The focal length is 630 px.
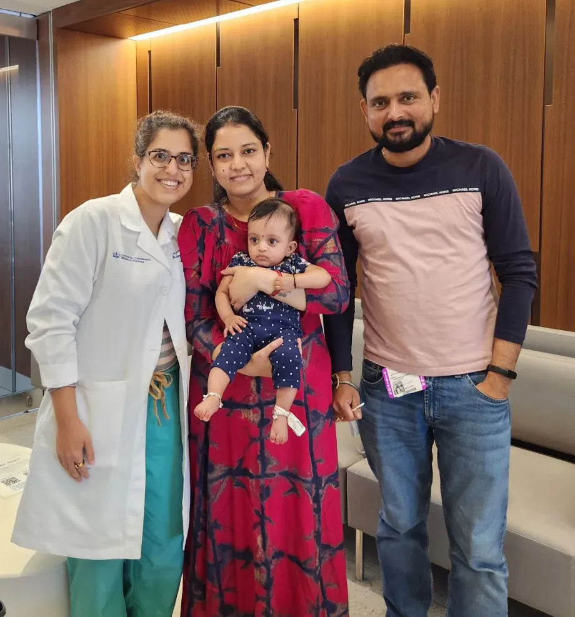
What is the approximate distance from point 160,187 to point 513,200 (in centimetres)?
96

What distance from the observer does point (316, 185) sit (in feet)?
12.9

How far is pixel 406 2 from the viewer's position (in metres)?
3.37

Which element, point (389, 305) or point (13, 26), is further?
point (13, 26)

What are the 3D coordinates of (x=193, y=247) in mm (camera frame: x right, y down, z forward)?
(-267, -172, 1784)

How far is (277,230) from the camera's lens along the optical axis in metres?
1.65

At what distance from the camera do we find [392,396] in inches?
69.8

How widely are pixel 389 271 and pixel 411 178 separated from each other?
264 mm

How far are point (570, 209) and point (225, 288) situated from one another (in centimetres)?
193

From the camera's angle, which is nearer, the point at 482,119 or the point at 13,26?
the point at 482,119

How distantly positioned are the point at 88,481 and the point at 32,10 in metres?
3.98

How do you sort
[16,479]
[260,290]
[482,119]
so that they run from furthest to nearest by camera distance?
[482,119] > [16,479] > [260,290]

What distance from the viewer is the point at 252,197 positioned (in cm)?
179

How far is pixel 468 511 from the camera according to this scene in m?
1.73

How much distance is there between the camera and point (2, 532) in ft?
6.63

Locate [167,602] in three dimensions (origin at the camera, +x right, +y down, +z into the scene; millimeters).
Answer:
(-349, 859, 1832)

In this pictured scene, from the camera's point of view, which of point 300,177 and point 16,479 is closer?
point 16,479

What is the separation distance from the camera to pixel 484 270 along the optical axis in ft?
5.75

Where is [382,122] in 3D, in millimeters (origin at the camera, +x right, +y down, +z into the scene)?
(260, -510, 1725)

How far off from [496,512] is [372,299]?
2.24ft

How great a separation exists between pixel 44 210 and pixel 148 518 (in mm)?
3506

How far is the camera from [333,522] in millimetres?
1833

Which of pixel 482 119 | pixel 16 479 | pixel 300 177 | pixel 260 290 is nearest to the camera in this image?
pixel 260 290
